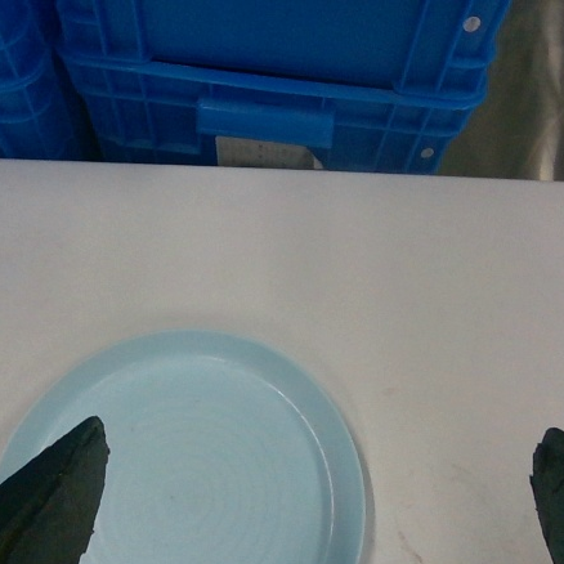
For the jaws to point directly at the blue tray near x=202, y=477, the camera frame direction is down.
With respect to the gripper tips, the lateral displacement of the blue tray near x=202, y=477 is 4.7 cm to the left.
In the pointing direction, the distance still to close between the jaws and the blue tray near x=202, y=477 is 11.6 cm.
